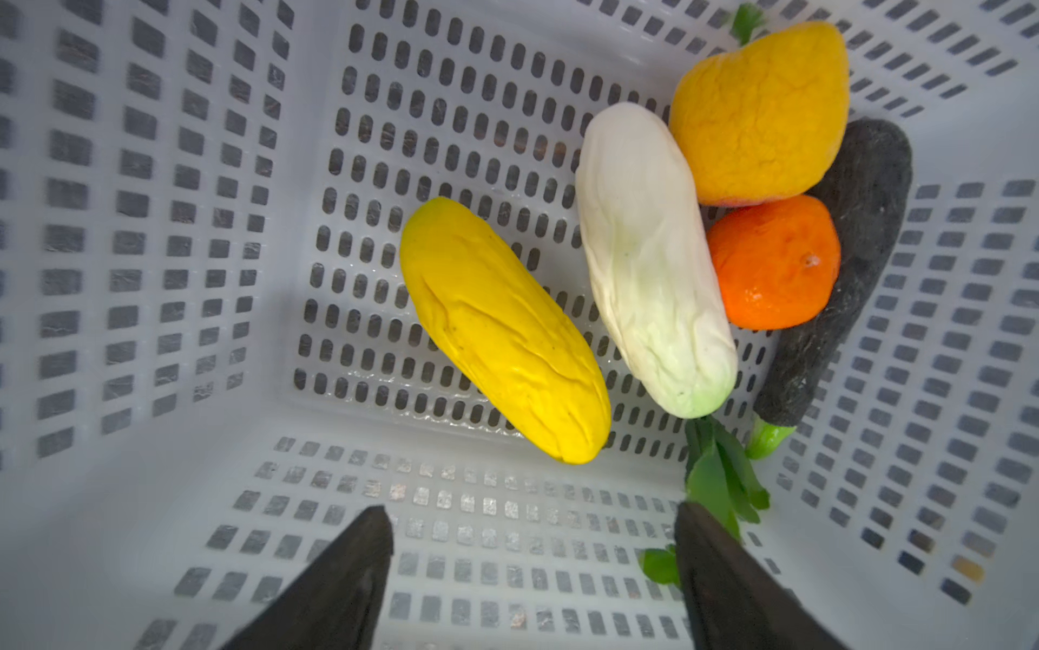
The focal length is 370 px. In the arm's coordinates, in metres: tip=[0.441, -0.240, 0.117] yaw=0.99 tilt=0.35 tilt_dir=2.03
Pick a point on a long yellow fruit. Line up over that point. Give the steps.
Long yellow fruit: at (492, 319)
Where the gripper would land: (487, 391)
Gap right in the picture ≈ -0.001 m
Gap up in the picture ≈ 0.044 m
Picture right, in the arm's axes = (cos(yaw), sin(yaw)) = (cos(0.99), sin(0.99)) = (0.549, 0.836)
Picture up, in the arm's axes = (-sin(yaw), cos(yaw)) = (-0.836, 0.549)
Move = gap right × picture right + gap up × picture up = -0.001 × (0.549, 0.836) + 0.044 × (-0.836, 0.549) = (-0.037, 0.023) m
Target = tip + move = (0.441, -0.240) + (-0.037, 0.023) = (0.404, -0.217) m
Distance to move = √((-0.037)² + 0.023²) = 0.044 m
Lined up before the move (within 0.02 m)? 0.044 ≥ 0.02, so no
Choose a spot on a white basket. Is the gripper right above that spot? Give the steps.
White basket: at (225, 141)
Where the gripper would land: (487, 391)
Gap right in the picture ≈ -0.094 m
Gap up in the picture ≈ 0.103 m
Picture right, in the arm's axes = (cos(yaw), sin(yaw)) = (cos(0.99), sin(0.99)) = (0.549, 0.836)
Picture up, in the arm's axes = (-sin(yaw), cos(yaw)) = (-0.836, 0.549)
Move = gap right × picture right + gap up × picture up = -0.094 × (0.549, 0.836) + 0.103 × (-0.836, 0.549) = (-0.138, -0.022) m
Target = tip + move = (0.441, -0.240) + (-0.138, -0.022) = (0.303, -0.262) m
Distance to move = √((-0.138)² + (-0.022)²) = 0.140 m
Lined up (within 0.02 m)? 0.140 ≥ 0.02, so no
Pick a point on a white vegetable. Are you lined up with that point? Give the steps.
White vegetable: at (651, 269)
Where the gripper would land: (487, 391)
Gap right in the picture ≈ 0.061 m
Gap up in the picture ≈ 0.060 m
Picture right, in the arm's axes = (cos(yaw), sin(yaw)) = (cos(0.99), sin(0.99)) = (0.549, 0.836)
Picture up, in the arm's axes = (-sin(yaw), cos(yaw)) = (-0.836, 0.549)
Move = gap right × picture right + gap up × picture up = 0.061 × (0.549, 0.836) + 0.060 × (-0.836, 0.549) = (-0.017, 0.084) m
Target = tip + move = (0.441, -0.240) + (-0.017, 0.084) = (0.424, -0.156) m
Distance to move = √((-0.017)² + 0.084²) = 0.086 m
Lined up (within 0.02 m)? 0.086 ≥ 0.02, so no
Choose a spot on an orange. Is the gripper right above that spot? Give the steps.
Orange: at (774, 245)
Where the gripper would land: (487, 391)
Gap right in the picture ≈ 0.116 m
Gap up in the picture ≈ 0.069 m
Picture right, in the arm's axes = (cos(yaw), sin(yaw)) = (cos(0.99), sin(0.99)) = (0.549, 0.836)
Picture up, in the arm's axes = (-sin(yaw), cos(yaw)) = (-0.836, 0.549)
Move = gap right × picture right + gap up × picture up = 0.116 × (0.549, 0.836) + 0.069 × (-0.836, 0.549) = (0.006, 0.135) m
Target = tip + move = (0.441, -0.240) + (0.006, 0.135) = (0.447, -0.105) m
Distance to move = √(0.006² + 0.135²) = 0.135 m
Lined up (within 0.02 m)? 0.135 ≥ 0.02, so no
